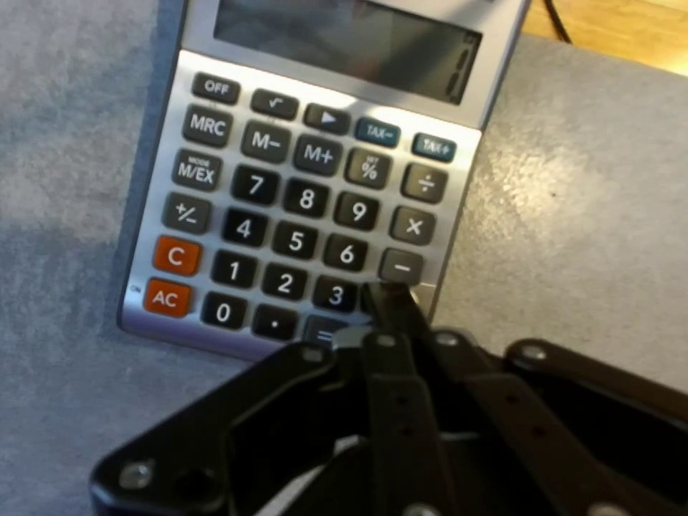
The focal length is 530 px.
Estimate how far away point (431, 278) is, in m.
0.177
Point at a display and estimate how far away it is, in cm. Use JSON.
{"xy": [409, 52], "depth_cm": 16.8}
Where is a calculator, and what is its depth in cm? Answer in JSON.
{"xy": [332, 92], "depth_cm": 16.9}
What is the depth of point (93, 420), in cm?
18.6
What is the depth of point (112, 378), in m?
0.185
